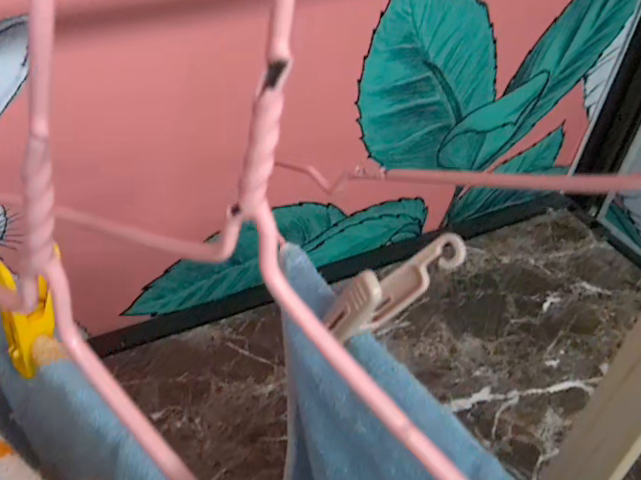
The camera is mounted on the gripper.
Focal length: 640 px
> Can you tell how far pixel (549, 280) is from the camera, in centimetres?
68.0
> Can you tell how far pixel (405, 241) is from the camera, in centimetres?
72.3
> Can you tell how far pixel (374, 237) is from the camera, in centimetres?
70.3
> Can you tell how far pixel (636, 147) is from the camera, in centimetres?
77.7
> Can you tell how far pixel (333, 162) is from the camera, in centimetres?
60.9
